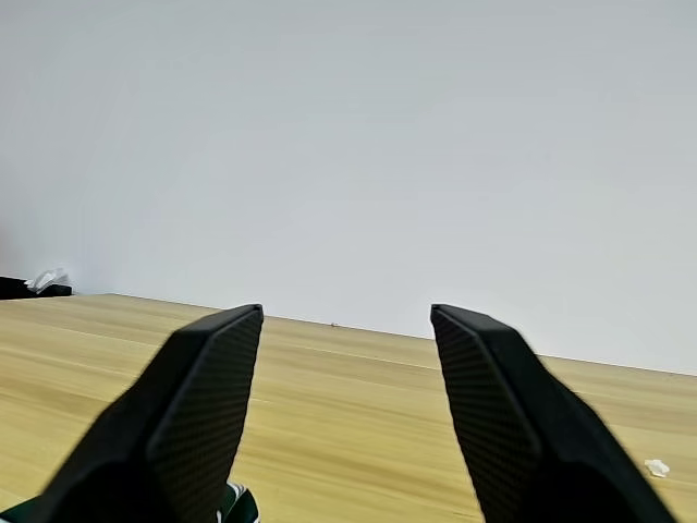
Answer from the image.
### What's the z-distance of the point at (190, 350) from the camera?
Around 0.067 m.

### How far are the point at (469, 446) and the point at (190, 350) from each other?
It's about 0.066 m.

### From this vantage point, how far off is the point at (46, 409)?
Looks like 0.309 m.

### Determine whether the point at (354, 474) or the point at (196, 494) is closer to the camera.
The point at (196, 494) sits closer.

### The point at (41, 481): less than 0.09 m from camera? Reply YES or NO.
NO

